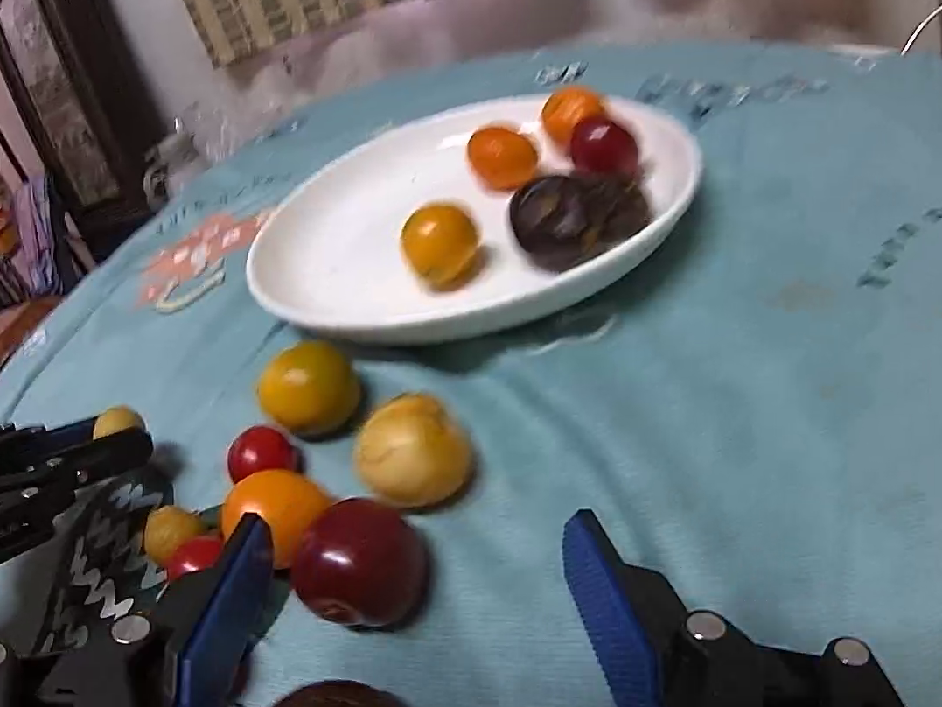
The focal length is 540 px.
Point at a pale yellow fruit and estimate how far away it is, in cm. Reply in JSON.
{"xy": [411, 449], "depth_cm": 16.5}
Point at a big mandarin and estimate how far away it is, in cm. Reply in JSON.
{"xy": [504, 157], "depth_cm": 29.5}
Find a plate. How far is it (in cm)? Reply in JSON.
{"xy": [329, 268], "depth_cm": 31.1}
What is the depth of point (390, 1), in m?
0.84
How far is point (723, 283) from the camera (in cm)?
19.9
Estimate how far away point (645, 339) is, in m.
0.20
